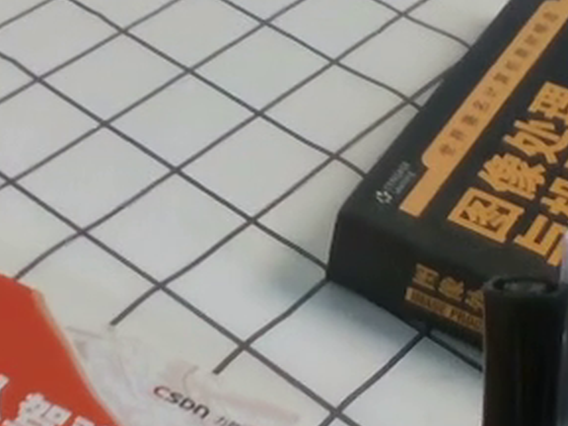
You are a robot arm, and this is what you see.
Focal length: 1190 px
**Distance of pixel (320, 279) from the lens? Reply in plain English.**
Its depth is about 403 millimetres.

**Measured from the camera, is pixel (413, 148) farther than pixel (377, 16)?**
No.

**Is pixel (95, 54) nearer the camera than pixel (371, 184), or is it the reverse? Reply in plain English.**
Should be pixel (371, 184).

